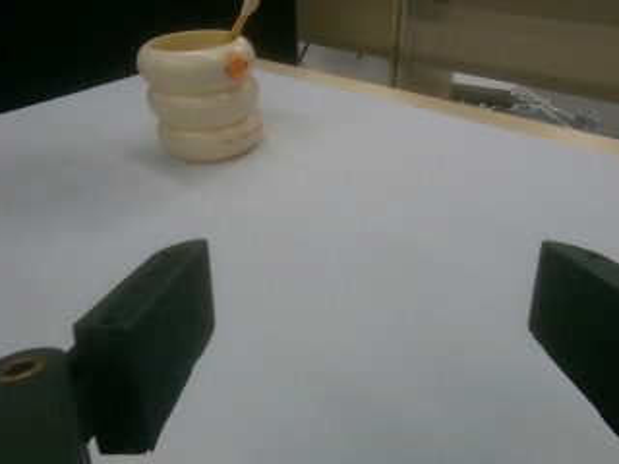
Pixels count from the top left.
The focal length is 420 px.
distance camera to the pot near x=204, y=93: 356 mm
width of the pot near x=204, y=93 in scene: 100 mm
